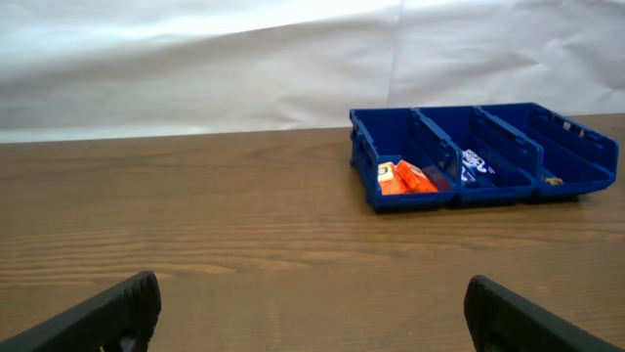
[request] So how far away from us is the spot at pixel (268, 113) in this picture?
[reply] 58.5 centimeters
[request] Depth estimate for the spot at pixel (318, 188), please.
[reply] 44.9 centimeters
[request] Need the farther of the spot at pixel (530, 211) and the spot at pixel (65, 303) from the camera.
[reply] the spot at pixel (530, 211)
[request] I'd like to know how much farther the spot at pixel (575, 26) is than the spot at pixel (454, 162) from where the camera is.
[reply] 18.1 centimeters
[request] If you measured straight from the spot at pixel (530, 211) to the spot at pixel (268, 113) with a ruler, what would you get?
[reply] 43.2 centimeters
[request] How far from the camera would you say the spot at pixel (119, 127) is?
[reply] 58.1 centimeters
